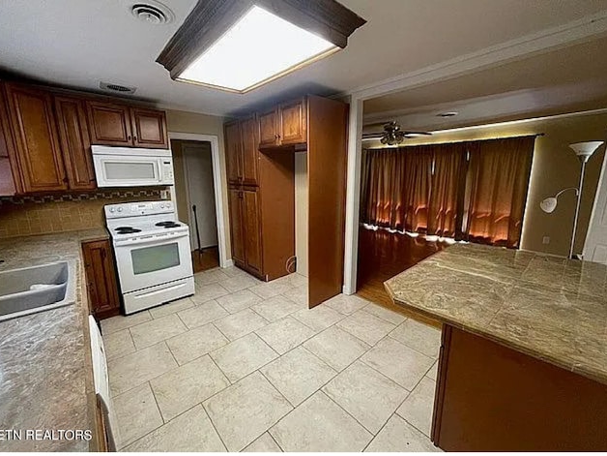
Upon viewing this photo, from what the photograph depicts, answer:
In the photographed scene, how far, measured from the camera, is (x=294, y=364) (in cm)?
203

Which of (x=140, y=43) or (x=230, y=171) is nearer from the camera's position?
(x=140, y=43)

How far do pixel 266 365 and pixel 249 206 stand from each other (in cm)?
209

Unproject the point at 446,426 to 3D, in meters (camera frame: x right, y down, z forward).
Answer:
(0.78, 1.08, 1.36)

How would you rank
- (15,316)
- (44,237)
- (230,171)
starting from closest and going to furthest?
1. (15,316)
2. (44,237)
3. (230,171)

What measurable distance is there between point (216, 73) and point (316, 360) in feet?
7.59

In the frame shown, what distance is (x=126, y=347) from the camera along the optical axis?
2.20 m

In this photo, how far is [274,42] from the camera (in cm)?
135

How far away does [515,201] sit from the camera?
14.9 ft

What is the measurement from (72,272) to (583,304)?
9.06 feet

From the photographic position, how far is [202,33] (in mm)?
1296

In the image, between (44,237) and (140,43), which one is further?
(44,237)

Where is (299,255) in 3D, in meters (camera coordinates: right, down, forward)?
(-0.07, 0.41, 3.77)

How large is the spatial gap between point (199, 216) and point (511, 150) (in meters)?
5.86

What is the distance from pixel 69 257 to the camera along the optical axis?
6.07ft

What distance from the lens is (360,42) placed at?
1.69 metres

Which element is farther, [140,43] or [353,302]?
[353,302]

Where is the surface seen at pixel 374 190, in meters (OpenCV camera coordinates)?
(1.96, -1.03, 6.89)

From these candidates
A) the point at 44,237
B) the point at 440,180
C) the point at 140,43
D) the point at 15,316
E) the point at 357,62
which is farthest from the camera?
the point at 440,180

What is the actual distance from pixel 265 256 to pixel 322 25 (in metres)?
2.69

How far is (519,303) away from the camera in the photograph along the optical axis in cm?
116

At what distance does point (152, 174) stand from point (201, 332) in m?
1.87

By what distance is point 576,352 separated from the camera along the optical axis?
839 millimetres
